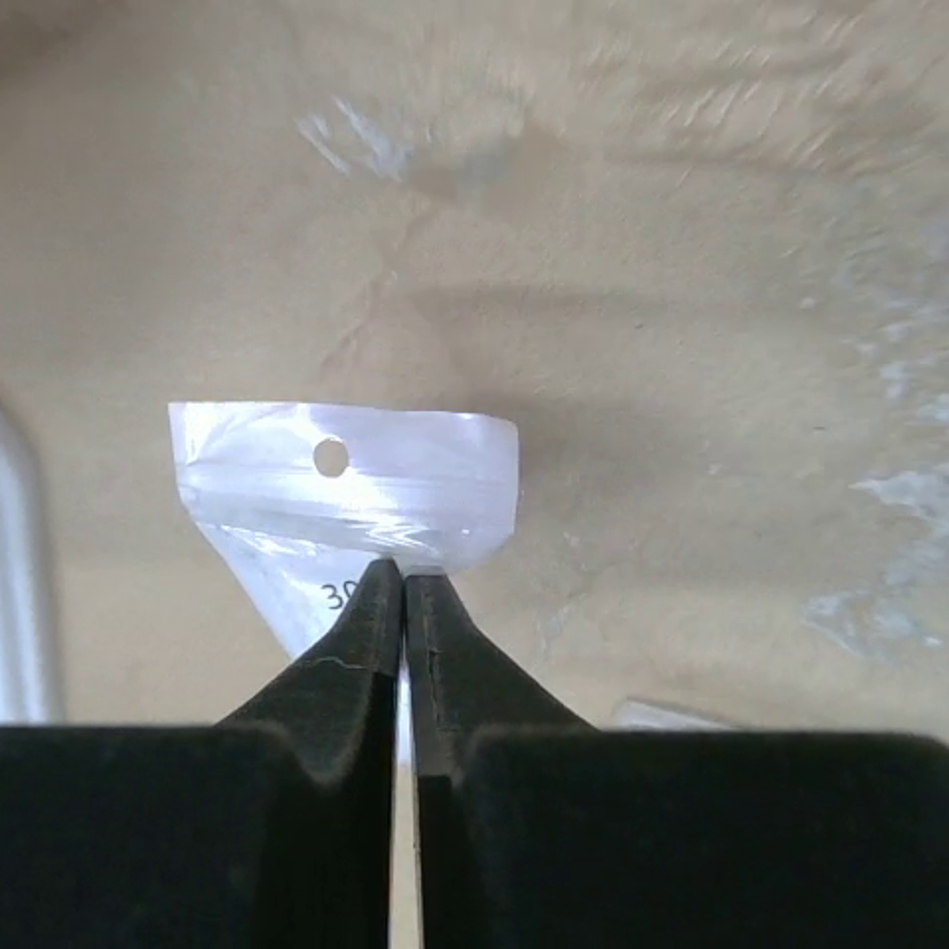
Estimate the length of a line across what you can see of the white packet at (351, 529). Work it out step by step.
Actual size ≈ 5.2 cm
Endpoints: (202, 529), (511, 529)
Size in the image = 511 - 202 = 309 px
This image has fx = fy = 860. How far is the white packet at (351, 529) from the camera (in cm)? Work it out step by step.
Depth = focal length · actual size / size in the image = 860 · 5.2 / 309 = 14.5 cm
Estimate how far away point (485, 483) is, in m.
0.13
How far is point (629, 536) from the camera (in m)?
0.22
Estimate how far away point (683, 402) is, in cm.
20.2
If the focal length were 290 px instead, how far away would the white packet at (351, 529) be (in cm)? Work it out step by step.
Depth = focal length · actual size / size in the image = 290 · 5.2 / 309 = 4.9 cm
